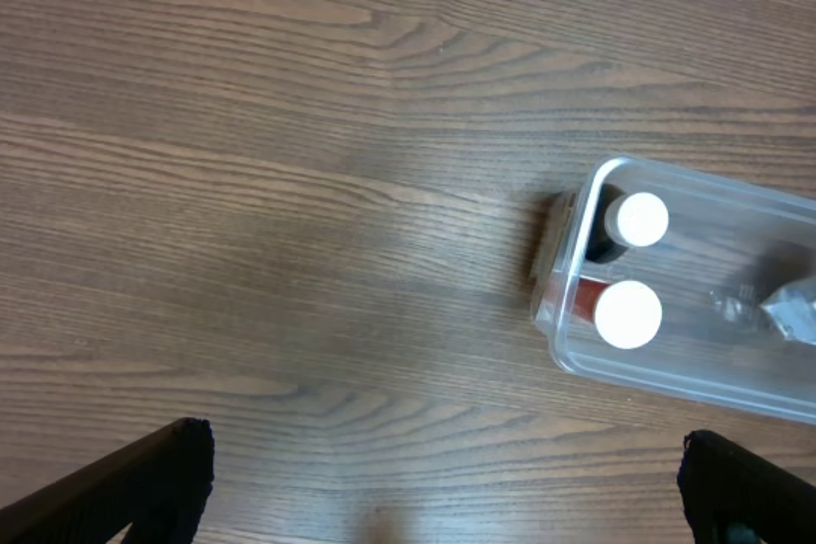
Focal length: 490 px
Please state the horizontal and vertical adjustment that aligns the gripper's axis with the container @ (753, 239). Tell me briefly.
Move 253mm to the right and 79mm down.
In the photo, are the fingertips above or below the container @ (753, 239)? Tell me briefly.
The fingertips appear below the container @ (753, 239) in the photo.
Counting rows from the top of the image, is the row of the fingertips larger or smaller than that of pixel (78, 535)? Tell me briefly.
The row number is smaller for the fingertips.
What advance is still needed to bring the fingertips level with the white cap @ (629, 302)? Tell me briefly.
Close to 144mm.
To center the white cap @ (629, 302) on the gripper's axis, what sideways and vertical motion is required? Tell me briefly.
The gripper should go 93mm to the right and 50mm down.
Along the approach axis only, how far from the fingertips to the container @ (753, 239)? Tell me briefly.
About 301mm, forward only.
